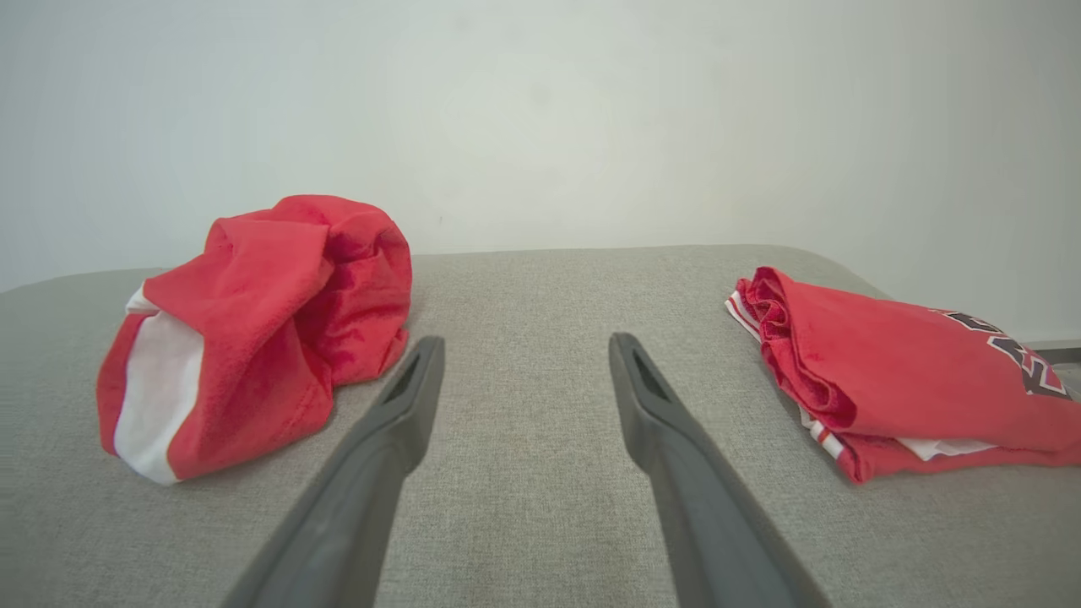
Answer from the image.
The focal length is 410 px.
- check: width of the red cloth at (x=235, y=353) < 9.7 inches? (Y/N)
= Y
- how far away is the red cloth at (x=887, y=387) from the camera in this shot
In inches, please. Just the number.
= 8.7
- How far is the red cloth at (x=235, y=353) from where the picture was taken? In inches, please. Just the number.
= 7.7
